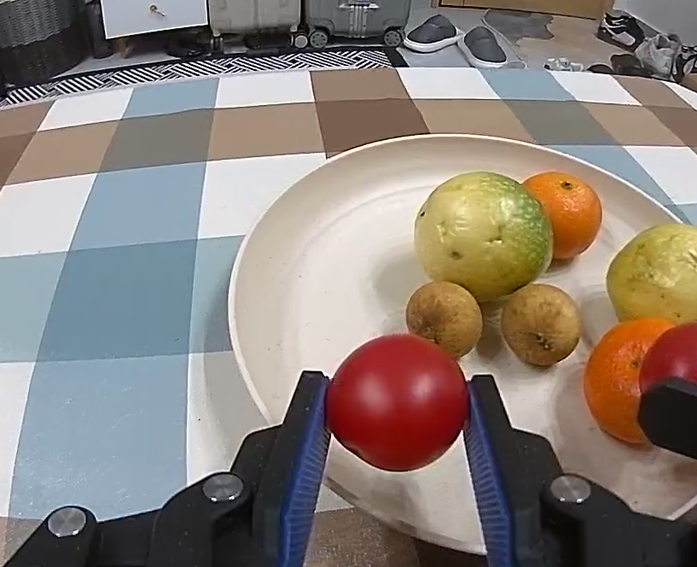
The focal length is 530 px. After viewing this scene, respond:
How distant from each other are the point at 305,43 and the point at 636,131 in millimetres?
1426

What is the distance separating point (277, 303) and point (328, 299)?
0.068 feet

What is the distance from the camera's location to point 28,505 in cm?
13.8

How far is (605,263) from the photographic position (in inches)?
8.53

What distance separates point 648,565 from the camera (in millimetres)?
61

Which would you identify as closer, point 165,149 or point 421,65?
point 165,149

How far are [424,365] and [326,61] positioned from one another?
1.521 m

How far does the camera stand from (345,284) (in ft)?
0.674

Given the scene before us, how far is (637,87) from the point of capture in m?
0.384

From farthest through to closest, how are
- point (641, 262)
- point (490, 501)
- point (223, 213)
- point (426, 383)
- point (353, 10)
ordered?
1. point (353, 10)
2. point (223, 213)
3. point (641, 262)
4. point (426, 383)
5. point (490, 501)

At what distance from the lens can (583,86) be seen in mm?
371

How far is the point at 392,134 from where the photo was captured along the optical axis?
11.74 inches

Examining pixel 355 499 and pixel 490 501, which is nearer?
pixel 490 501

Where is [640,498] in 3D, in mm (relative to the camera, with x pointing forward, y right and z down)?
(135, 89, 69)

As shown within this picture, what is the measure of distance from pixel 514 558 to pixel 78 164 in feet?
0.966

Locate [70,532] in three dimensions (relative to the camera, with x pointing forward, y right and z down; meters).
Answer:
(0.068, -0.045, 0.040)

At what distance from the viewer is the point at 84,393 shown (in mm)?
171
